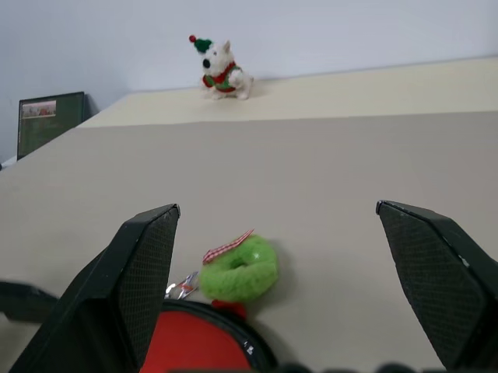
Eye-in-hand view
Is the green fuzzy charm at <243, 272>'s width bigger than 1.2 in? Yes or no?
Yes
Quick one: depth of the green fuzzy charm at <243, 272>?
The camera is separated from the green fuzzy charm at <243, 272> by 9 in.
